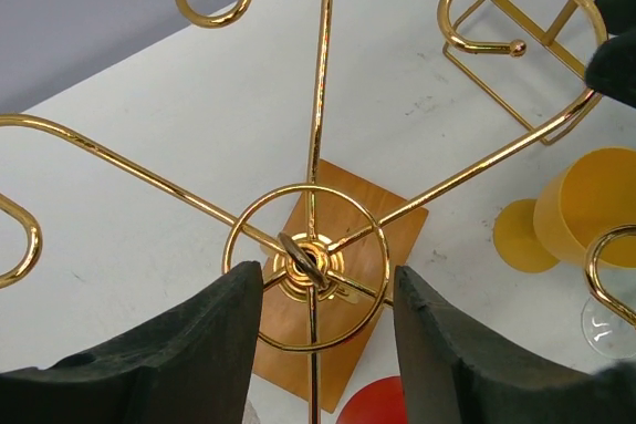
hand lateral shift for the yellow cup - 204 millimeters right.
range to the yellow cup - 353 millimeters.
